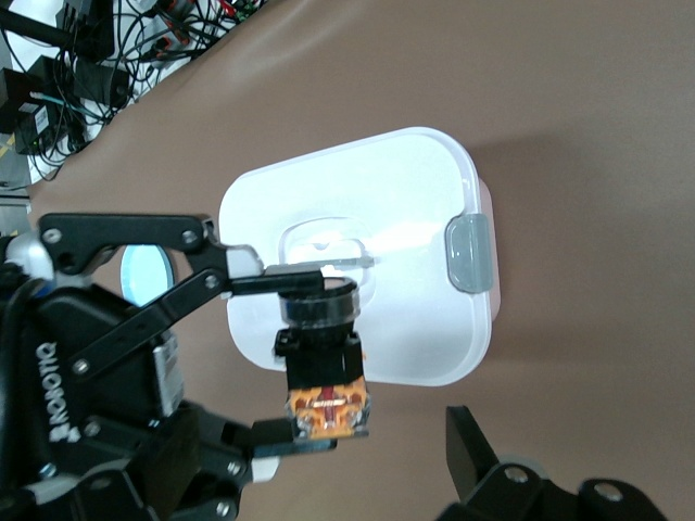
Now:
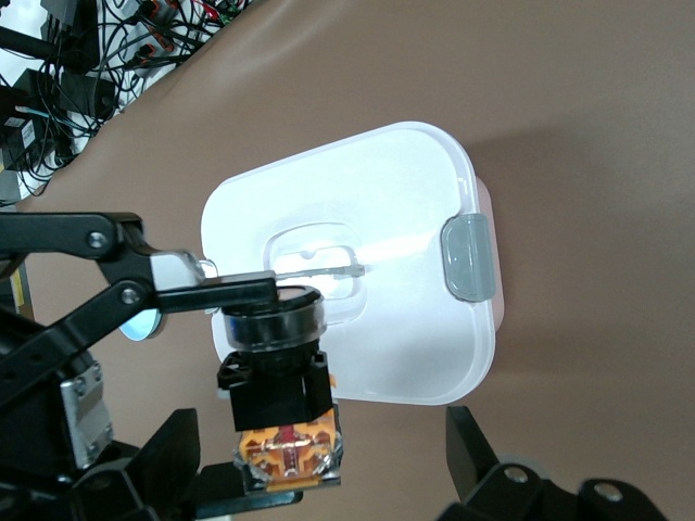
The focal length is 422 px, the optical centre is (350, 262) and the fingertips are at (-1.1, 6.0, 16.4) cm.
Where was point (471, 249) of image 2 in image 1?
[473, 245]
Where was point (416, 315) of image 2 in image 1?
[420, 304]
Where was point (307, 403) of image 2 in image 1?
[345, 370]
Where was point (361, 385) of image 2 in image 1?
[369, 366]
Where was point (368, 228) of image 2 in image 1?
[378, 223]
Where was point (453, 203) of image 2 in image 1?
[457, 203]
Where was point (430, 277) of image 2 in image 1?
[434, 269]
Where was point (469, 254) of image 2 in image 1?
[470, 250]
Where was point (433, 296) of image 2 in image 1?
[436, 287]
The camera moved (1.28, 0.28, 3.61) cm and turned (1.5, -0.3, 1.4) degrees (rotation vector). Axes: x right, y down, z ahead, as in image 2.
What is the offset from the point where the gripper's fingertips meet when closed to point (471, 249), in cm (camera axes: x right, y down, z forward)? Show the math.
Same point in image 1: (473, 245)
Lens distortion: small
Corrected for the turn = (473, 245) rotated by (-1.5, 0.3, -1.4) degrees = (475, 253)
Parallax in x = 475 - 471 = 4 px, too small to triangulate
Depth by eye ≈ 31.0 cm
Right of the camera = (x - centre x) × depth / focal length = (471 - 350) × 31.0 / 422 = 8.9 cm
Down from the camera = (y - centre y) × depth / focal length = (249 - 262) × 31.0 / 422 = -1.0 cm
Offset = (right, down, depth) - fingertips = (8.9, -1.0, 31.0) - (-1.1, 6.0, 16.4) = (10.0, -7.0, 14.6) cm
Would closing now pinch that exact spot? no
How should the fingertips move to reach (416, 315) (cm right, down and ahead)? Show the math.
Same point in image 1: (420, 304)
Lens distortion: small
Corrected for the turn = (420, 304) rotated by (-1.5, 0.3, -1.4) degrees = (424, 313)
Parallax in x = 424 - 416 = 8 px, too small to triangulate
Depth by eye ≈ 34.5 cm
Right of the camera = (x - centre x) × depth / focal length = (416 - 350) × 34.5 / 422 = 5.4 cm
Down from the camera = (y - centre y) × depth / focal length = (315 - 262) × 34.5 / 422 = 4.3 cm
Offset = (right, down, depth) - fingertips = (5.4, 4.3, 34.5) - (-1.1, 6.0, 16.4) = (6.5, -1.7, 18.1) cm
Would closing now pinch that exact spot? no
